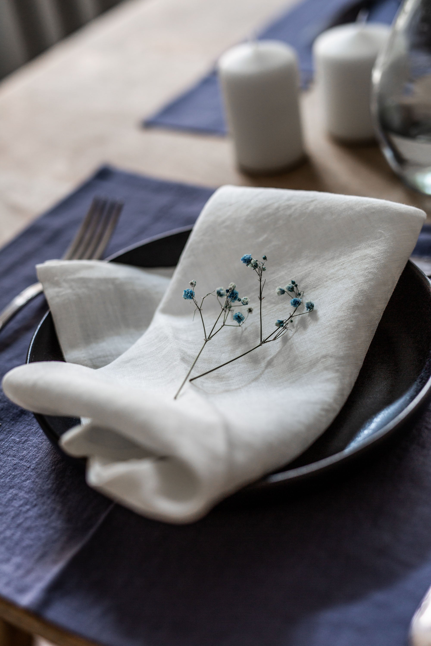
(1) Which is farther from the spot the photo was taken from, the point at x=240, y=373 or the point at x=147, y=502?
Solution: the point at x=240, y=373
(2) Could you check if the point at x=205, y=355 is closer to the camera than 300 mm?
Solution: no
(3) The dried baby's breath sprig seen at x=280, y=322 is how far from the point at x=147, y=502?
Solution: 142 mm
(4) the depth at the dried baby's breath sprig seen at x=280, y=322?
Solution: Close to 539 mm.
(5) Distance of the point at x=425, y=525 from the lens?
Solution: It's 488 mm away.
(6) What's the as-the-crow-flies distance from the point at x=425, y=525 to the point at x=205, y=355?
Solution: My estimate is 159 mm.
